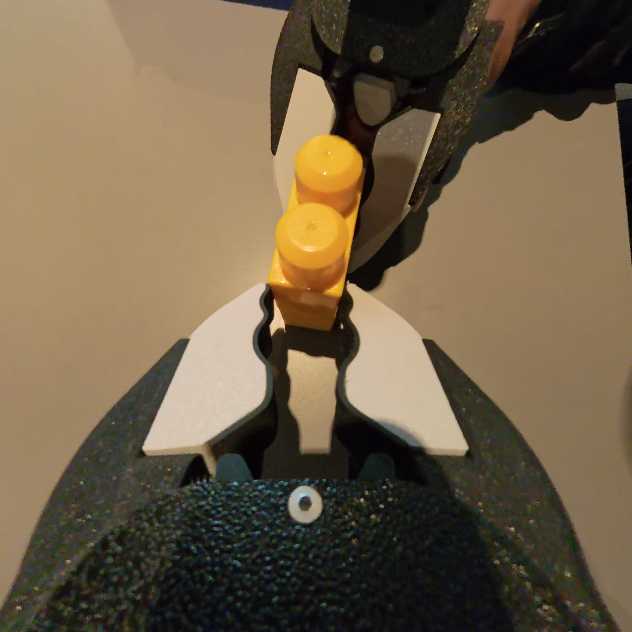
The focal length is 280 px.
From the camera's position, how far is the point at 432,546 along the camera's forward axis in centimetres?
4.6

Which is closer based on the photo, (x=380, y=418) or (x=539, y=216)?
(x=380, y=418)

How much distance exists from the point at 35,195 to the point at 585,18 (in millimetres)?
413

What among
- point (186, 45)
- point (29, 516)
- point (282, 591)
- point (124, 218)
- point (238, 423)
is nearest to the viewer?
point (282, 591)

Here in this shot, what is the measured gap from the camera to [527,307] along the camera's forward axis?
0.20 meters

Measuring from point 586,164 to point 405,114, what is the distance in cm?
19.2

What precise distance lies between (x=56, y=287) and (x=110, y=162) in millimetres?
105

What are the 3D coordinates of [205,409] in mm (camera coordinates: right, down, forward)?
(-28, 24, 70)

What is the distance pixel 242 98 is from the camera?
23.4 cm

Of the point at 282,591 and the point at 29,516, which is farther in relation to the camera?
the point at 29,516

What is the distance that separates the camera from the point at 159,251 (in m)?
0.20

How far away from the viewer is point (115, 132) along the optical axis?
0.731 feet

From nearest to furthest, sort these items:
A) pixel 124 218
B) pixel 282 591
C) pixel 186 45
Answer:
1. pixel 282 591
2. pixel 124 218
3. pixel 186 45

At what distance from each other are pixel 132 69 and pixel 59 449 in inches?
11.97

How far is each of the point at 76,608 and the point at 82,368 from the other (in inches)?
7.15

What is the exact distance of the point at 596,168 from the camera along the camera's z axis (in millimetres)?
224

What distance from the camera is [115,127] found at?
22.4cm

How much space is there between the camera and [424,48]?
0.12m

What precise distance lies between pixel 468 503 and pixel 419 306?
0.490 feet

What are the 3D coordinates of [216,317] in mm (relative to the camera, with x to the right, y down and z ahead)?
(-37, 1, 103)

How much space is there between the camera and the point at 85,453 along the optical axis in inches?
2.35

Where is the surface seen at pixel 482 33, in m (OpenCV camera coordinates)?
(0.067, -0.115, 0.116)

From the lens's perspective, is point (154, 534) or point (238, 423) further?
point (238, 423)
